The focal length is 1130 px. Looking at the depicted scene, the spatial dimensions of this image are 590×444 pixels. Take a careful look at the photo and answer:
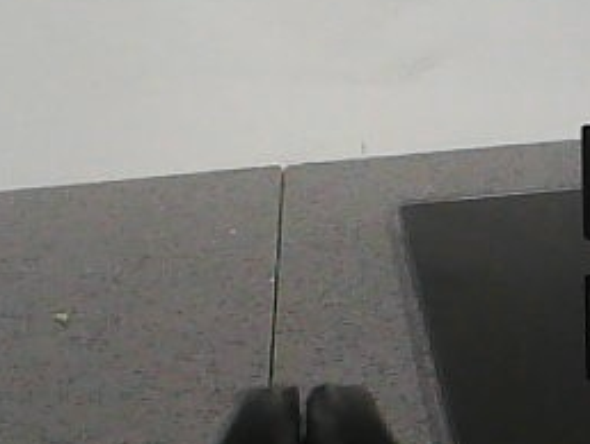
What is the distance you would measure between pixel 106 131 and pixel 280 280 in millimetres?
195

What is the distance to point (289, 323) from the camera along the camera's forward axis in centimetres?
44.8

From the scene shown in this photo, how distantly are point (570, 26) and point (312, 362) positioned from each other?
0.290 meters

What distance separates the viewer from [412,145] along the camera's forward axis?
638mm

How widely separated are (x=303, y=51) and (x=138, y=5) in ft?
0.307

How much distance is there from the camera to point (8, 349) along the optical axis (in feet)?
1.487

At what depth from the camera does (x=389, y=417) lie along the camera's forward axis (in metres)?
0.372

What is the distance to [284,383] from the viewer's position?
0.402 metres

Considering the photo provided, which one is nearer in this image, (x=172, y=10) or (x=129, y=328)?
(x=129, y=328)

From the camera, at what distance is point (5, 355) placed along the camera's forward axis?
44.7 cm

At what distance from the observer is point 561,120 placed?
2.064ft

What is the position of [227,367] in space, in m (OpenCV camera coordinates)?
(-0.024, 0.053, 0.418)

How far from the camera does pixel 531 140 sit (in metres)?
0.636

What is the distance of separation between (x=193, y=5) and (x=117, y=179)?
0.363 feet

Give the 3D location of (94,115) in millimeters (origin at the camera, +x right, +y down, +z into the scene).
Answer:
(-112, -60, 638)

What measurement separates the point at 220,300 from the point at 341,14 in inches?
8.19

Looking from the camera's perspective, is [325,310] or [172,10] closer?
[325,310]

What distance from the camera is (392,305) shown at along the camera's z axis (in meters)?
0.455

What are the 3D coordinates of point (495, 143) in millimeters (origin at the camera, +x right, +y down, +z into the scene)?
(113, -45, 637)

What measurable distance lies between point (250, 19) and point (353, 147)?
3.64 inches

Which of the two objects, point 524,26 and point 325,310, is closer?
point 325,310
